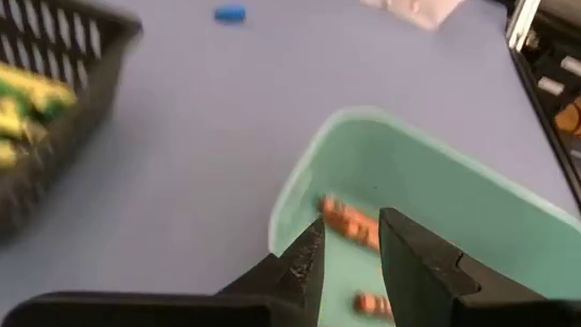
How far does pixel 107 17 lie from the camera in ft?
0.528

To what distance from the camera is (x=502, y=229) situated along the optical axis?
0.177 metres

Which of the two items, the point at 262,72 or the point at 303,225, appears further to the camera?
the point at 262,72

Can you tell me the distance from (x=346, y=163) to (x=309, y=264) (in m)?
0.117

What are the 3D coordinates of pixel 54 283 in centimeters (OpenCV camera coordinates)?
(-9.2, 4.7, 14.1)

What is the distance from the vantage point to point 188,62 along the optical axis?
0.784 feet

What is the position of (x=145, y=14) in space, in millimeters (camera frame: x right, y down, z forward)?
(-104, -108, 255)

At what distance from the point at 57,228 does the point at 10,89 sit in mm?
75

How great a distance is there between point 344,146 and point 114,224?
11.3cm

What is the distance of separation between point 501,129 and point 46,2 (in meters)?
0.345

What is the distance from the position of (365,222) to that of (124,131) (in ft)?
0.458

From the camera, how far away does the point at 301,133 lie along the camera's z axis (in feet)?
0.757

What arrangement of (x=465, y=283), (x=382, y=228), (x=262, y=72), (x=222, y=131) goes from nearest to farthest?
(x=465, y=283), (x=382, y=228), (x=222, y=131), (x=262, y=72)

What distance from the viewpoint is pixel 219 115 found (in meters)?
0.218

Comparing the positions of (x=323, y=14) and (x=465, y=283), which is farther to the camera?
(x=323, y=14)

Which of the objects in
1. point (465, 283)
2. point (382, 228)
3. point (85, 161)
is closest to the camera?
point (465, 283)

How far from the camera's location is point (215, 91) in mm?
230

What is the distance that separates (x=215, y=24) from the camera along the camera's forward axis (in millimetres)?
274

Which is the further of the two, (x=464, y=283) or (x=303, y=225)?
(x=303, y=225)

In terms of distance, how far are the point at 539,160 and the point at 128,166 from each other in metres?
0.333

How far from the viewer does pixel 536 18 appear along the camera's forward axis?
51.8 centimetres

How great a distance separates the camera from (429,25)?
392 mm

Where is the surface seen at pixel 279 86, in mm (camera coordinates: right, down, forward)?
(-8, -56, 253)
